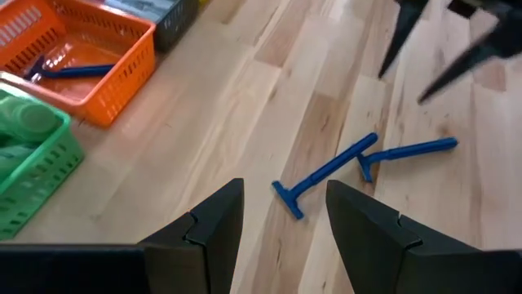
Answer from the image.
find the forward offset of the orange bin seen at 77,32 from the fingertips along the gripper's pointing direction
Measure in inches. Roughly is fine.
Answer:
10
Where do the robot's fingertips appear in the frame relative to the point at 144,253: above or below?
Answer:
above
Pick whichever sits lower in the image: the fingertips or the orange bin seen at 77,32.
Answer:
the fingertips
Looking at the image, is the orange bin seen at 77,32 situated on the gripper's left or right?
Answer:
left
